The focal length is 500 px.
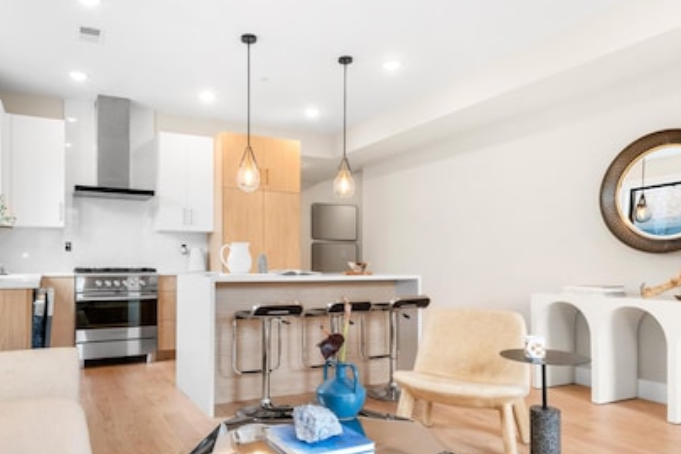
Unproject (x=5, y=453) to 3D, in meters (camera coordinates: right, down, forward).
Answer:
(-0.95, 0.64, 1.30)

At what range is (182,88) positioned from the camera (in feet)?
16.0

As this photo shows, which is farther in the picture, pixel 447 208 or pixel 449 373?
pixel 447 208

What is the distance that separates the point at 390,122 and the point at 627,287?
2.82 meters

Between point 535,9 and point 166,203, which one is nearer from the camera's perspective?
point 535,9

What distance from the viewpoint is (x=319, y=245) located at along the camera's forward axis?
7309 millimetres

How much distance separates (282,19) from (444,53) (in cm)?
143

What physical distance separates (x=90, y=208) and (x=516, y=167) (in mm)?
4392

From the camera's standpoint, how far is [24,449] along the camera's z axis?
133cm

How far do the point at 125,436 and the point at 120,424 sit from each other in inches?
9.3

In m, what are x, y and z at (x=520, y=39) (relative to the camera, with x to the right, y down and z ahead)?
(1.33, -1.41, 4.09)

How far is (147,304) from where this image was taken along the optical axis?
15.9 ft

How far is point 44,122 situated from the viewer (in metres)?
4.69

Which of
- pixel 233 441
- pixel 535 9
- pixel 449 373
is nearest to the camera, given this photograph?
pixel 233 441

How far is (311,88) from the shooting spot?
496 cm

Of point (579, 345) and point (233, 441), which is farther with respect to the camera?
point (579, 345)

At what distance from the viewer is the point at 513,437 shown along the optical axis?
2.34 metres

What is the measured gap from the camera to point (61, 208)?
4718 mm

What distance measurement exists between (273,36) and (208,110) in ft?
6.43

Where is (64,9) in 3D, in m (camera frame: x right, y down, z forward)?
(-1.87, -1.47, 3.30)

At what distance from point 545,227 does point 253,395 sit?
299 centimetres

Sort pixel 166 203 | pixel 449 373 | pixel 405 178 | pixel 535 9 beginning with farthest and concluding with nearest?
1. pixel 405 178
2. pixel 166 203
3. pixel 535 9
4. pixel 449 373

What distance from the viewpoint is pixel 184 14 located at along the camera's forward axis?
3472mm
